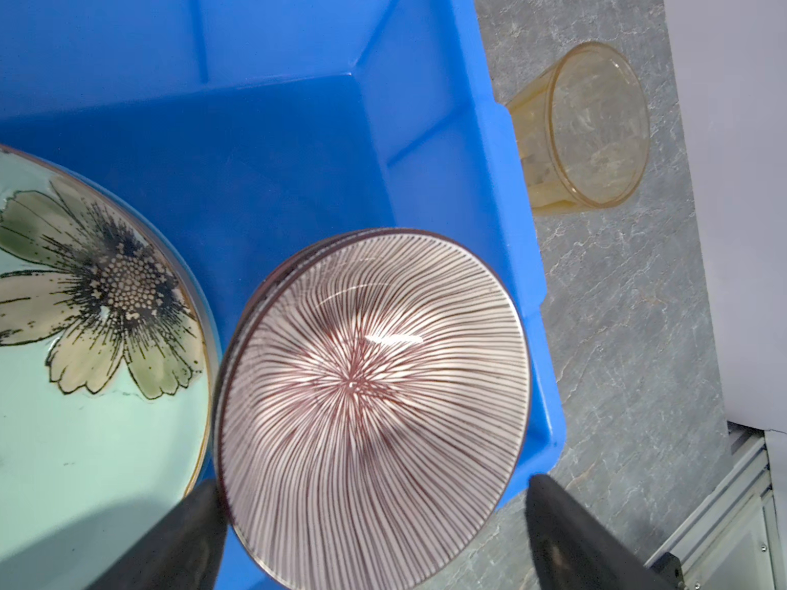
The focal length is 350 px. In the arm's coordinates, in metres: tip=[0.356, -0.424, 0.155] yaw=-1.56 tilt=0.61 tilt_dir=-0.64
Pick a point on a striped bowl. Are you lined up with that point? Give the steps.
Striped bowl: at (369, 415)
Where the gripper would land if it went straight down: (318, 436)
Gap right in the picture ≈ 0.025 m
Gap up in the picture ≈ 0.004 m
Picture right, in the arm's axes = (cos(yaw), sin(yaw)) = (cos(-1.56), sin(-1.56)) = (0.011, -1.000)
Picture up, in the arm's axes = (-sin(yaw), cos(yaw)) = (1.000, 0.011)
Move = gap right × picture right + gap up × picture up = 0.025 × (0.011, -1.000) + 0.004 × (1.000, 0.011) = (0.004, -0.025) m
New position = tip + move = (0.356, -0.424) + (0.004, -0.025) = (0.360, -0.449) m
Distance to move = √(0.004² + (-0.025)²) = 0.025 m
Lined up (within 0.02 m)? 0.025 ≥ 0.02, so no
